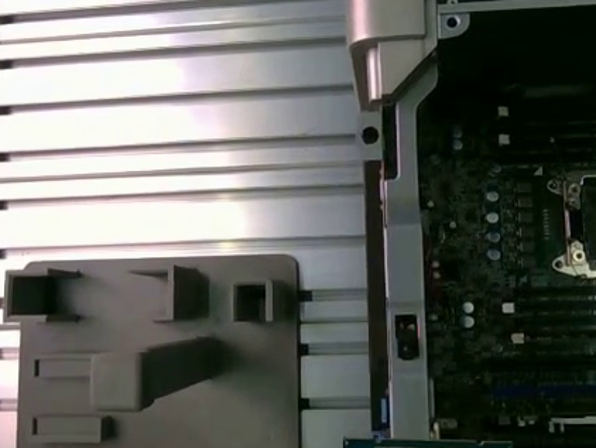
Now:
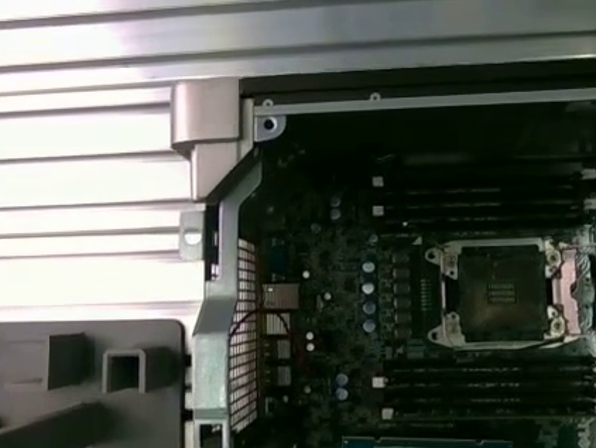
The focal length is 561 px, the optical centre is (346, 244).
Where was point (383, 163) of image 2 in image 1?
[509, 92]
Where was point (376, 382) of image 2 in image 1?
[505, 307]
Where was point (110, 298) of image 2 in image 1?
[221, 235]
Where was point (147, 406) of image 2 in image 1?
[265, 340]
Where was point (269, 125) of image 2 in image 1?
[452, 22]
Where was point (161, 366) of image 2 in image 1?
[281, 299]
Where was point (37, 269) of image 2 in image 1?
[145, 207]
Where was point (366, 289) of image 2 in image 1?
[490, 218]
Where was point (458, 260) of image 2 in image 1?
[581, 190]
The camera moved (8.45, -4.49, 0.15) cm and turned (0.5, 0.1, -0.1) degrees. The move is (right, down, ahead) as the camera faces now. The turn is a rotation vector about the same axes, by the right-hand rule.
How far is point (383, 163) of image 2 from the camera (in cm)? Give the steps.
In image 1: (509, 92)
Lens distortion: small
Without the rotation = (509, 92) rotated by (-0.5, -0.1, 0.1) degrees = (508, 98)
Disparity in x = 508 - 383 = 125 px
Pixels from centre = 508 - 346 = 162 px
Depth = (focal length × move right - pixels from centre × move ahead) / disparity = (561 × 8.45 - 162 × 0.15) / 125 = (4740.45 - 24.3) / 125 = 4716.15 / 125 = 37.7 cm
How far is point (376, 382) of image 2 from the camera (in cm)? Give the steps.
In image 1: (505, 307)
Lens distortion: small
Without the rotation = (505, 307) rotated by (-0.5, -0.1, 0.1) degrees = (504, 312)
Disparity in x = 504 - 376 = 128 px
Pixels from centre = 504 - 346 = 158 px
Depth = (focal length × move right - pixels from centre × move ahead) / disparity = (561 × 8.45 - 158 × 0.15) / 128 = (4740.45 - 23.7) / 128 = 4716.75 / 128 = 36.8 cm
